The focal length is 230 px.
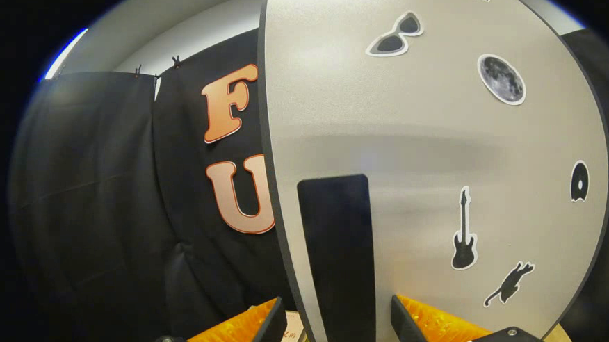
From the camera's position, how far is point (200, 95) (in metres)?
0.767

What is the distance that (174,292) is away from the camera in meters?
0.668

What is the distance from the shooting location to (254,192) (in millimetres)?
679

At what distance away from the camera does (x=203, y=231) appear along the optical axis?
0.771 meters

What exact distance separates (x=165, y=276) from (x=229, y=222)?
0.399 metres

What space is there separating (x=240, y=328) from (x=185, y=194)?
2.629 feet

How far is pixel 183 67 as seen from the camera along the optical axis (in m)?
0.820

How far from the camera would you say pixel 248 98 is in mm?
686

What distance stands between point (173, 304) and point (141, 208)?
17.84 inches

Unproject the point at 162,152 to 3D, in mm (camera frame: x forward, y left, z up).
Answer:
(801, 581, 111)

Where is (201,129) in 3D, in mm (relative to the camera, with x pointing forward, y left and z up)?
(758, 374, 183)

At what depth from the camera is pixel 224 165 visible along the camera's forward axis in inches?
28.11

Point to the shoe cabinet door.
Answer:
[439,156]

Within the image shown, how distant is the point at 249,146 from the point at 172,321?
33.82 inches

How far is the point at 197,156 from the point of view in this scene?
76.2cm
